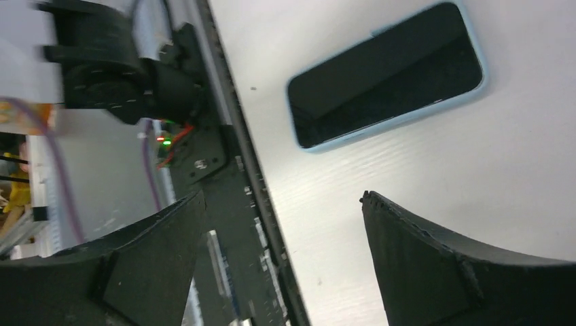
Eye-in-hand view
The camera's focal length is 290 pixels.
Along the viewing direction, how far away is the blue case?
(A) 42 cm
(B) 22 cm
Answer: B
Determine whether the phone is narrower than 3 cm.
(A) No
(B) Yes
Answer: A
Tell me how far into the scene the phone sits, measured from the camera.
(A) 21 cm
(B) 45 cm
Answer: A
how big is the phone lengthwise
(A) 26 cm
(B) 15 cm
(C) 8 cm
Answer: B
